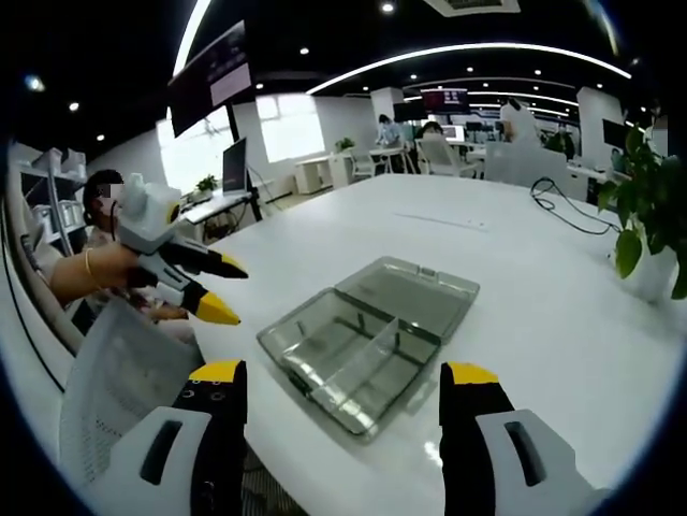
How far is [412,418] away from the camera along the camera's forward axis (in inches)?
6.46

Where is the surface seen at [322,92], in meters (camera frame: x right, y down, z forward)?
(-0.553, -4.312, 4.580)

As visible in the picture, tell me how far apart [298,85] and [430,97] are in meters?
3.743

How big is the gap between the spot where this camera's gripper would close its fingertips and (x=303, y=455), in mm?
119

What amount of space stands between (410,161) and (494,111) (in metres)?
3.460

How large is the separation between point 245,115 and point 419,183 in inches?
185.99

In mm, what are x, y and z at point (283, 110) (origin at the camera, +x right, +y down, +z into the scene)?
(-1391, -3513, 4245)

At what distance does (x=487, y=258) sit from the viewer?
0.354m

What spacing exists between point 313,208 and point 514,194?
0.791 metres

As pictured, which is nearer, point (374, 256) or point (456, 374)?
point (456, 374)

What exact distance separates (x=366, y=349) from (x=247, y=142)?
882 mm

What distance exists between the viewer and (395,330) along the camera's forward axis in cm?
22.3

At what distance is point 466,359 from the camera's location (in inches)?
8.03

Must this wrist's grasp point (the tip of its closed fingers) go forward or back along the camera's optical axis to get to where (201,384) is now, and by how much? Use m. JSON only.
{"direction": "back", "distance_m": 0.023}

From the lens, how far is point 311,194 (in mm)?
4602

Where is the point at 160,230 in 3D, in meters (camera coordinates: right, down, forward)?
(-0.191, -0.033, 0.177)

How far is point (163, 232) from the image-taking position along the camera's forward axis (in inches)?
7.32

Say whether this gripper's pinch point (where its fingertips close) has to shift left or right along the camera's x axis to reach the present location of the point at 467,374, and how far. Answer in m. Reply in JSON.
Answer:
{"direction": "right", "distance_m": 0.068}

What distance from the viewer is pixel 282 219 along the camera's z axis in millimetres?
783

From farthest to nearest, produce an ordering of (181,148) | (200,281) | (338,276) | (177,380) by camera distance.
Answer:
(181,148), (200,281), (338,276), (177,380)

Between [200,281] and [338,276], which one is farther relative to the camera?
[200,281]

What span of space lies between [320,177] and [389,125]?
182.7 centimetres

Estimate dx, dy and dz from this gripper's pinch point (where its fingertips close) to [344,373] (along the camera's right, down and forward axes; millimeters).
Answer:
(-4, 34, 55)

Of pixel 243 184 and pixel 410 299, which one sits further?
pixel 243 184

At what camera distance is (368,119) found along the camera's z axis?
5483 millimetres

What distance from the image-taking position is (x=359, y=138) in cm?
547.5

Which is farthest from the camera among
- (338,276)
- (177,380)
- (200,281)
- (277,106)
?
(277,106)
